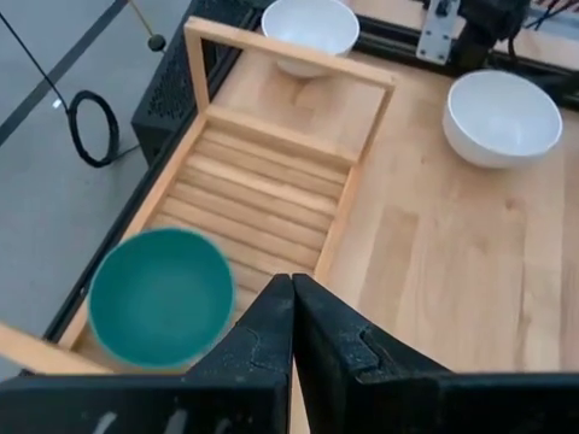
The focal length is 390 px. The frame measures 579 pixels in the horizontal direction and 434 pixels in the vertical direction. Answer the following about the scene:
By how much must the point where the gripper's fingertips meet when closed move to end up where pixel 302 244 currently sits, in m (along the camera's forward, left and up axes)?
(0.397, -0.013, -0.015)

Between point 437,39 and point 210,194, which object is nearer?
point 210,194

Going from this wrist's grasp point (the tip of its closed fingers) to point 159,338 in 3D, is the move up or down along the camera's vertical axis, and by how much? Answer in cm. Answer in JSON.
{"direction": "down", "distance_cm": 11.0}

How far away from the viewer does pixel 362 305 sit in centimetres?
48.2

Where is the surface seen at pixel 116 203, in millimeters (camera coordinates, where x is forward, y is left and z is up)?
(1432, 658, 53)

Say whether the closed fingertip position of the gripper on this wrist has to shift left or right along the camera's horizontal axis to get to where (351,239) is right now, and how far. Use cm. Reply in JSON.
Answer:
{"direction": "right", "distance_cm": 7.8}

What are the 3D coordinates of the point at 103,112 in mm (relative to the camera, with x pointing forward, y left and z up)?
(1585, 785, 439)

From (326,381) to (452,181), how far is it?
56.4 cm

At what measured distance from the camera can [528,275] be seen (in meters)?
0.52

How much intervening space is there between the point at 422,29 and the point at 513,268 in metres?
0.43

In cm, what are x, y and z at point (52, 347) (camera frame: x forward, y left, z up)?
(27.2, 17.4, -9.6)

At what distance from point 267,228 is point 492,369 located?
31.1 centimetres

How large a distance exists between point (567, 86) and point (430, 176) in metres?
0.28

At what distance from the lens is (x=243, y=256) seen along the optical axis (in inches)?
19.30

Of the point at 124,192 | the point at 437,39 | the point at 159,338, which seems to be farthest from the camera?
the point at 124,192

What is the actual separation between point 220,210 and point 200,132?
0.13m

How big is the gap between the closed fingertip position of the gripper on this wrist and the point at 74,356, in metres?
0.24

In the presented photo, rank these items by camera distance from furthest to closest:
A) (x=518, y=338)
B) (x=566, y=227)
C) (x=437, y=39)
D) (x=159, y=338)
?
(x=437, y=39) > (x=566, y=227) > (x=518, y=338) > (x=159, y=338)

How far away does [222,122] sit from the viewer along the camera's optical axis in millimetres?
569

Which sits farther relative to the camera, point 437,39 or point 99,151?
point 99,151

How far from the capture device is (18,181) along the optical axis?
144.1 cm

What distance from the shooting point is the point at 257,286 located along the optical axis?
1.560 feet

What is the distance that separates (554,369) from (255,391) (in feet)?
1.82

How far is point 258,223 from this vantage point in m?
0.51

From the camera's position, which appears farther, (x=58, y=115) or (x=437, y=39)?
(x=58, y=115)

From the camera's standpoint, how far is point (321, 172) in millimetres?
559

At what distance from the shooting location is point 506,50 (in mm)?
711
